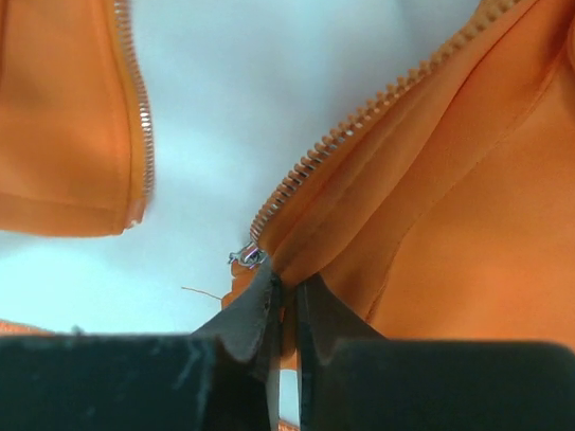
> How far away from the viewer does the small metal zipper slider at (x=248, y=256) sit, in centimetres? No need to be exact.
approximately 19 cm
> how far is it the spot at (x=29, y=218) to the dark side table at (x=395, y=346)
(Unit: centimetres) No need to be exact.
no dark side table visible
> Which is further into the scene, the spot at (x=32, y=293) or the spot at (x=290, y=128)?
the spot at (x=32, y=293)
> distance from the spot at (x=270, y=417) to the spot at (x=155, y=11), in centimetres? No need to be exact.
approximately 18 cm
